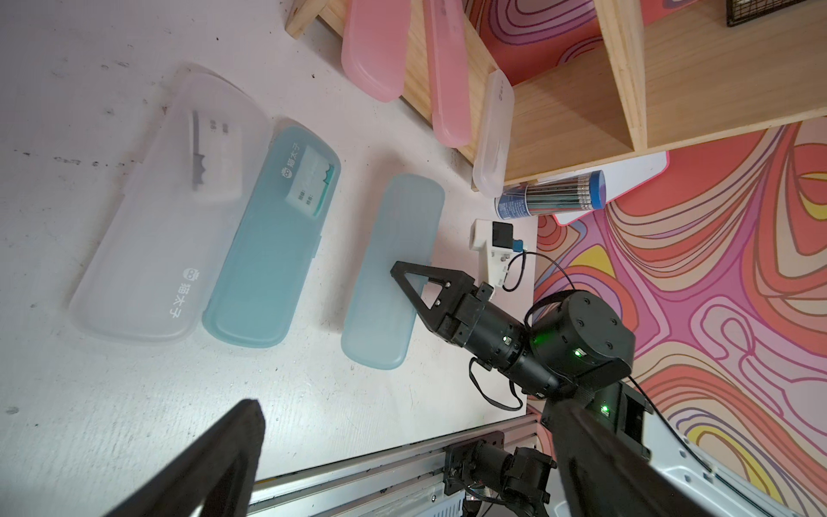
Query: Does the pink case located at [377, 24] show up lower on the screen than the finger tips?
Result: no
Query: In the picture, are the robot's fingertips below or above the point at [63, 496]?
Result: above
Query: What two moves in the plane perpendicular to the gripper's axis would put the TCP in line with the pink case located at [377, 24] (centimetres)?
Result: 4.0 to the left / 15.4 up
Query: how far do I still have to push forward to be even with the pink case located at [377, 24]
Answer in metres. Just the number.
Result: 0.317
